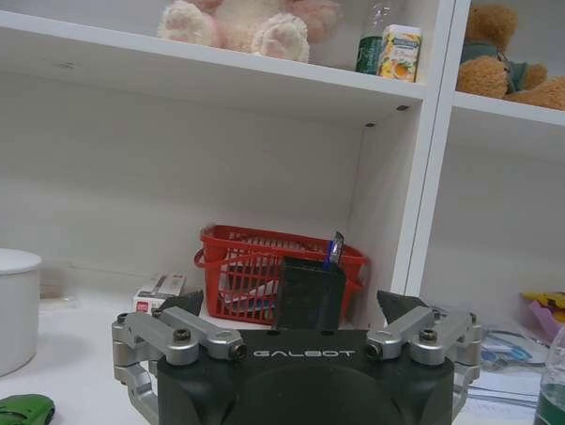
Relative to the camera, point (x=35, y=181) sits at a depth of 63.8 cm.
From the lens, point (x=539, y=231) is about 73.1 cm away.
Point (x=484, y=170) has a depth from the camera of 71.1 cm.
Looking at point (x=132, y=162) and point (x=401, y=86), the one further back is point (x=132, y=162).
Subtracting the depth of point (x=410, y=130) from that of point (x=7, y=71) gives 14.4 cm.
The segment joining point (x=410, y=130) and point (x=484, y=170) has a length of 32.7 cm.
